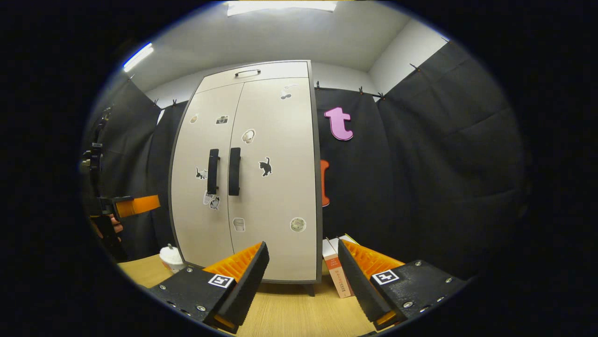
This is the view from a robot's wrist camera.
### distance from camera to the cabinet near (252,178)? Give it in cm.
About 41.0 cm.

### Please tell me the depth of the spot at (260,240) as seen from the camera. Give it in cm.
Estimated at 38.7 cm.

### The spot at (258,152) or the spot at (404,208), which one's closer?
That's the spot at (258,152).

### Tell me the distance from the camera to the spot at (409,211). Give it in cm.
The depth is 67.8 cm.

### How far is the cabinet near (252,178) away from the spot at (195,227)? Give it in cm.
Best guess: 30.5 cm.

